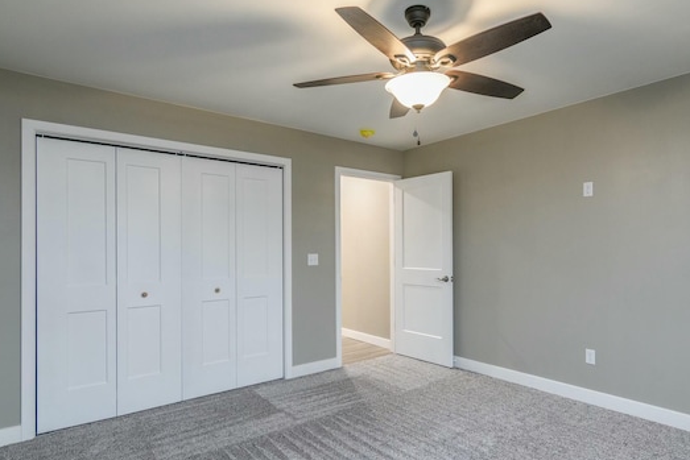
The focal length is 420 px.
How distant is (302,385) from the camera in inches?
153

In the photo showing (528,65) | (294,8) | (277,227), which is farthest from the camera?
(277,227)

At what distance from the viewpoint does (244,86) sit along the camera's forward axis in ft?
10.4

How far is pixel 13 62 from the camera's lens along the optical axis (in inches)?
113

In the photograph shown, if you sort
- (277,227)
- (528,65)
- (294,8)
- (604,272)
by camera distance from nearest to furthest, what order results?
(294,8) < (528,65) < (604,272) < (277,227)

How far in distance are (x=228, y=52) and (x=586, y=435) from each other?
3.41m

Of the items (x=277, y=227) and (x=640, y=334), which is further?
(x=277, y=227)

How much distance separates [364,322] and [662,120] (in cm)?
401

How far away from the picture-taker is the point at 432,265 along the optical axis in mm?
4465

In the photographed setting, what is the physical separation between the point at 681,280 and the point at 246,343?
3568 millimetres

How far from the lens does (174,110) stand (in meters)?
3.61

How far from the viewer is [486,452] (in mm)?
2517

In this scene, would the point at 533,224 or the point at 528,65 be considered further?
the point at 533,224

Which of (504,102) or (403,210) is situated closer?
(504,102)

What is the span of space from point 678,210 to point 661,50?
3.64ft

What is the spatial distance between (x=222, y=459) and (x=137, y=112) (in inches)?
103

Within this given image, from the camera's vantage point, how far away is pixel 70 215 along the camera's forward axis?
3.19m

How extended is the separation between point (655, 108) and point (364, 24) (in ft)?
8.22

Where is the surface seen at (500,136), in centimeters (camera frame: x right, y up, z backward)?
(152, 91, -399)

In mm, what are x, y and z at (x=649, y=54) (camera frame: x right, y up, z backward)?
(1900, 1092, -2502)

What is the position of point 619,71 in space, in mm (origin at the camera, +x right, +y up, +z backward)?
(1874, 1078, -2752)

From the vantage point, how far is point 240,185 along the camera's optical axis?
3.97m

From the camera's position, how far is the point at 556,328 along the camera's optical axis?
350 cm
